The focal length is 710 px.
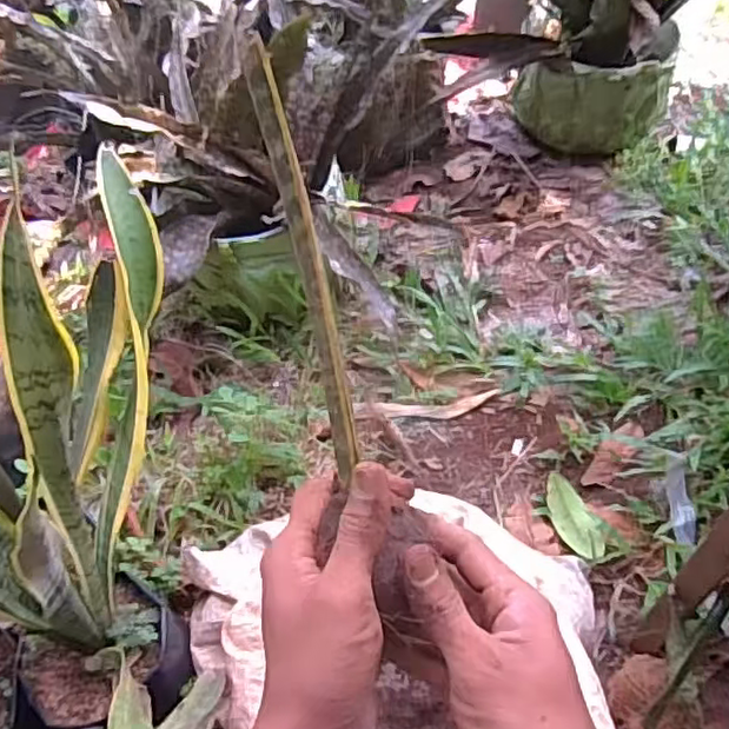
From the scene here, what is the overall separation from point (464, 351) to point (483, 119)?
742mm

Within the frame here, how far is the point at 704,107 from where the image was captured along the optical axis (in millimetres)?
1598

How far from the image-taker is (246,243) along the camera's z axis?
1027mm

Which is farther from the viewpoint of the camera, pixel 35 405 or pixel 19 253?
pixel 35 405

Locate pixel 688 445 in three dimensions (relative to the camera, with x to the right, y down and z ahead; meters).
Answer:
(0.439, 0.111, 0.984)

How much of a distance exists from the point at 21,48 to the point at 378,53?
107.9 cm

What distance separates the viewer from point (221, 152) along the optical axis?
1.001 meters

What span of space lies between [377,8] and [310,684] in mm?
1257

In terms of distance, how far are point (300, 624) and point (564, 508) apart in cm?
72.1

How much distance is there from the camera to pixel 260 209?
1.057 meters

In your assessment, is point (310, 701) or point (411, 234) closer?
point (310, 701)

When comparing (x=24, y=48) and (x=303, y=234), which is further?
(x=24, y=48)

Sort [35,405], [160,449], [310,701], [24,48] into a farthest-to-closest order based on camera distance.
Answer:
[24,48], [160,449], [35,405], [310,701]

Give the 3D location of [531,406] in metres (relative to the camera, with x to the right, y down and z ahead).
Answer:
(0.245, 0.063, 1.061)

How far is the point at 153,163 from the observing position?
946 mm

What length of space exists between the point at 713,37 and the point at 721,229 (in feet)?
3.059

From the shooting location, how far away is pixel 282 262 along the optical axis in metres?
1.044

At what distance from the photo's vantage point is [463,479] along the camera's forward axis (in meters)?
0.984

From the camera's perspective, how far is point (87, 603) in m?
0.634

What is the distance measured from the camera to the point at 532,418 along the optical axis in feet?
3.433

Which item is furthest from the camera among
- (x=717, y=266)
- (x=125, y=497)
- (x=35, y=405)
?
(x=717, y=266)

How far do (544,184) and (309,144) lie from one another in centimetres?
59.5

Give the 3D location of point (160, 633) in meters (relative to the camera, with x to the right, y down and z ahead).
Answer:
(-0.195, 0.256, 0.671)
